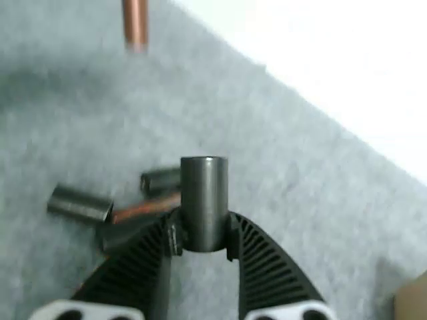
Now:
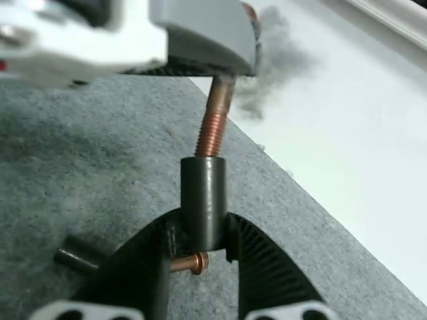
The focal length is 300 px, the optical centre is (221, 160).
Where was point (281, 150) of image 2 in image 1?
[283, 66]
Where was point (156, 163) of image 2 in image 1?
[145, 100]
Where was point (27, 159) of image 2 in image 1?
[2, 115]
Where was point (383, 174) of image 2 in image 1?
[398, 72]
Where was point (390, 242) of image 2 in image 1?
[410, 144]
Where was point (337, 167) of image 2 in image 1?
[347, 74]
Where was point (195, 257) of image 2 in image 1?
hidden
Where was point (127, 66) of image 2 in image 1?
moved
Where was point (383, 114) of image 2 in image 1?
out of view
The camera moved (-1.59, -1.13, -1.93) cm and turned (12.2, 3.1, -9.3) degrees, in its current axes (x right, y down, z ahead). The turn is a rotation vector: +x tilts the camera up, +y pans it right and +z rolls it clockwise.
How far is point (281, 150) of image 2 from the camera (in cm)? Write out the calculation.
In image 1: (283, 66)
Lens distortion: small
Corrected for the turn = (283, 66) rotated by (-12.2, -3.1, 9.3) degrees = (273, 142)
Parallax in x = 273 − 281 = -8 px, too small to triangulate
Estimated depth ≈ 48.5 cm
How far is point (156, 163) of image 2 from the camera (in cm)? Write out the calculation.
In image 1: (145, 100)
Lens distortion: small
Corrected for the turn = (145, 100) rotated by (-12.2, -3.1, 9.3) degrees = (135, 151)
Parallax in x = 135 − 156 = -21 px
Pixels from centre = 135 − 221 = -86 px
Depth = (focal length × move right − pixels from centre × move ahead) / parallax = (300 × (-1.59) − (-86) × (-1.93)) / (-21) = (-477 − 165.98) / (-21) = -642.98 / (-21) = 30.6 cm
